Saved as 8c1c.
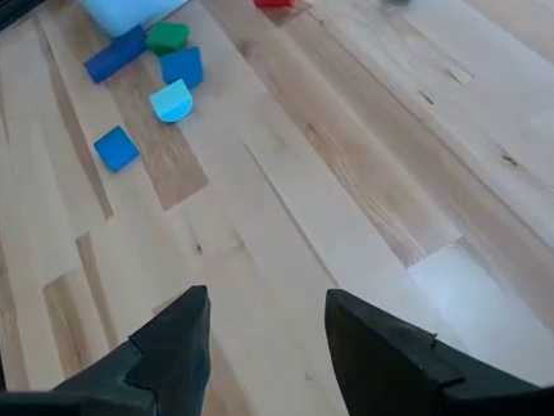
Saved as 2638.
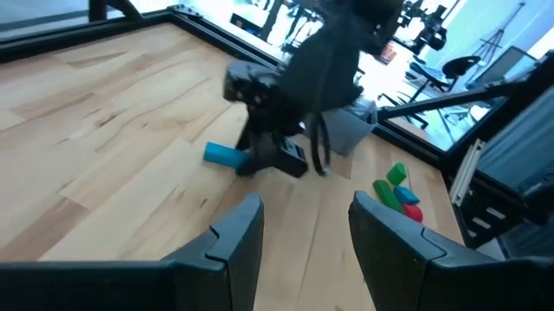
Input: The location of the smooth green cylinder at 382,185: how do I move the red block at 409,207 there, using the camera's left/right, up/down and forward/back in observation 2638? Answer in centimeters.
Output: Left 4 cm, up 3 cm, forward 2 cm.
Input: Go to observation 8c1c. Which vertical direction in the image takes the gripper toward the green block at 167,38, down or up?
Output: Up.
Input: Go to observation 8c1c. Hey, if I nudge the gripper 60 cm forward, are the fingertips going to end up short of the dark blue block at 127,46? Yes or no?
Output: No.
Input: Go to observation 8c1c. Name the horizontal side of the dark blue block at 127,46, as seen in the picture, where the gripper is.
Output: Right.
